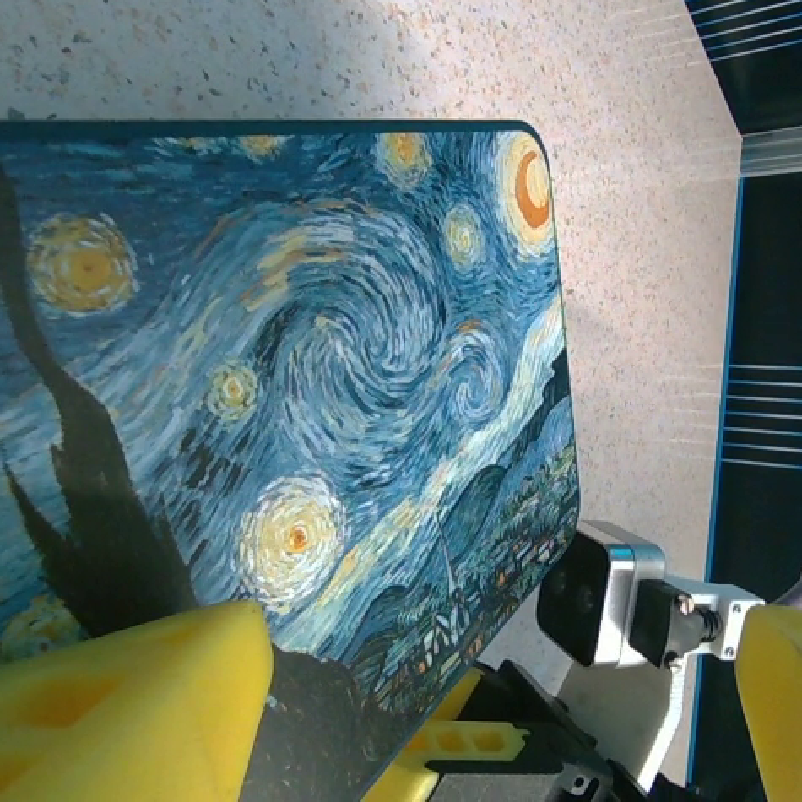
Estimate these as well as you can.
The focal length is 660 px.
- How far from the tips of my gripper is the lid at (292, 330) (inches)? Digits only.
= 2.3
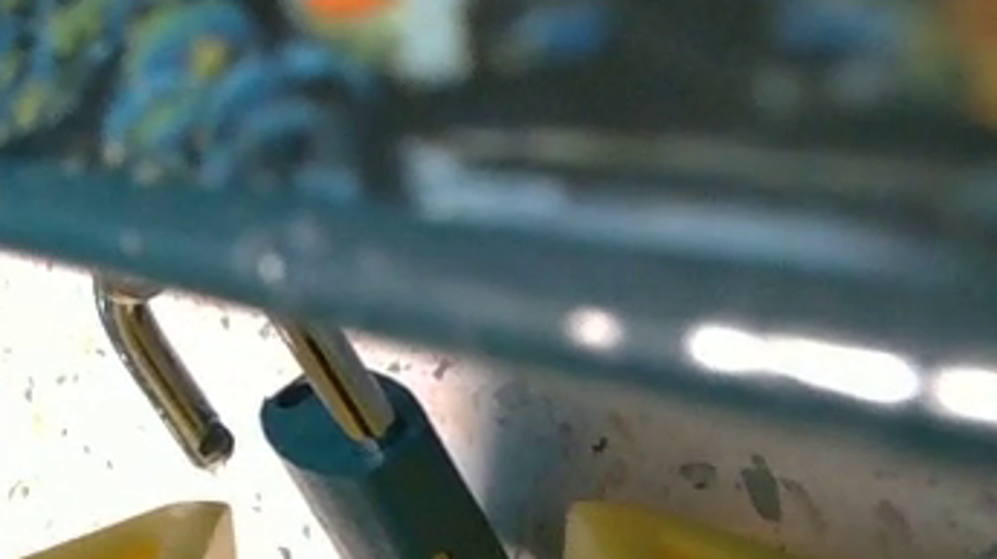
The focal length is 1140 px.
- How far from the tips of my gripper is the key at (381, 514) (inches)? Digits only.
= 0.4
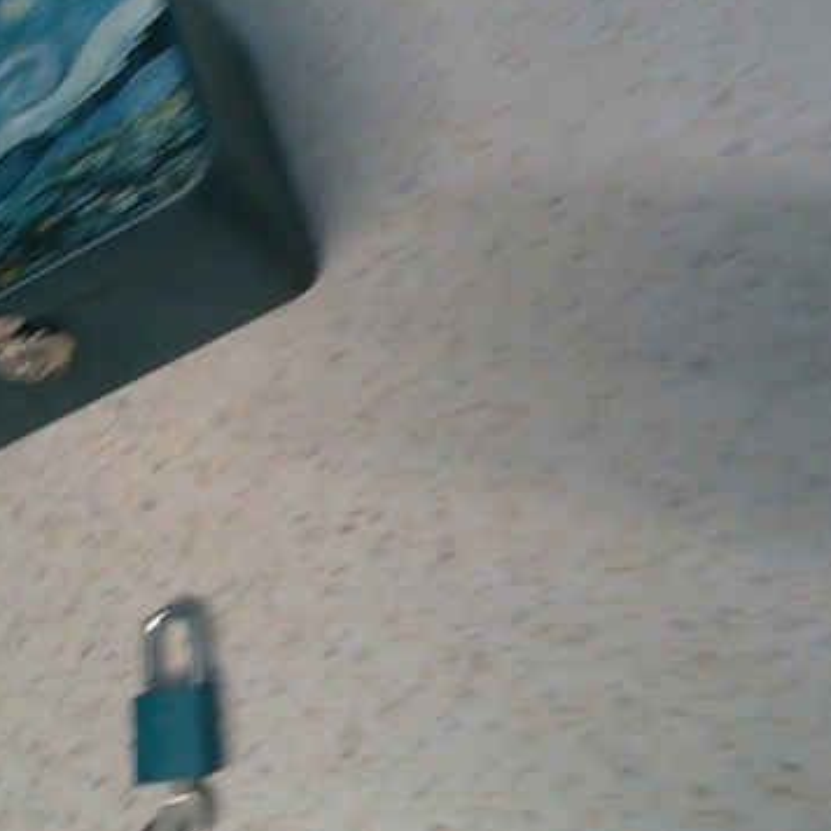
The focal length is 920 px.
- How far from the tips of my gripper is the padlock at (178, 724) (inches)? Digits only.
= 7.5
